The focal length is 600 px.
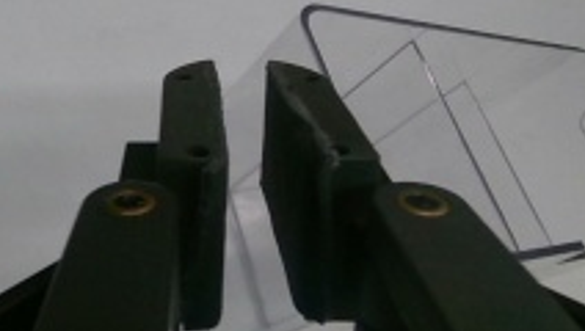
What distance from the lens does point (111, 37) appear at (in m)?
0.225

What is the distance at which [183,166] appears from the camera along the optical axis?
8.0 cm

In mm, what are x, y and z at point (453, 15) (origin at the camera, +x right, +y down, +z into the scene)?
(102, -97, 396)

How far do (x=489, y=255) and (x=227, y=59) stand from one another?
0.201 m

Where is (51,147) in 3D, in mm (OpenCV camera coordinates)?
(-80, -6, 190)

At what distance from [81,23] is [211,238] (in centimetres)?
16.7

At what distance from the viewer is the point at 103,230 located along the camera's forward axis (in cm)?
6.8

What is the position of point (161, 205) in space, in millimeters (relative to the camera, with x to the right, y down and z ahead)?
(-16, 5, 73)

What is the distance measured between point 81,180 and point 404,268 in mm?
147

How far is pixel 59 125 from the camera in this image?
0.640ft

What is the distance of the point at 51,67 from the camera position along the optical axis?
0.665ft

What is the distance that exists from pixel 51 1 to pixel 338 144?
0.171 metres

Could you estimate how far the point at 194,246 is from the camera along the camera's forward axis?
3.24 inches

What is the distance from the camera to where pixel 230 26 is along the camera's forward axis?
0.268 meters

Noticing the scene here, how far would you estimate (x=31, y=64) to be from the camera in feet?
0.651

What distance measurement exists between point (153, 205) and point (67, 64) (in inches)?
6.09

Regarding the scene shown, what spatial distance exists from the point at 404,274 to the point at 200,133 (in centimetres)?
3.5

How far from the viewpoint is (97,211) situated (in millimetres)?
71
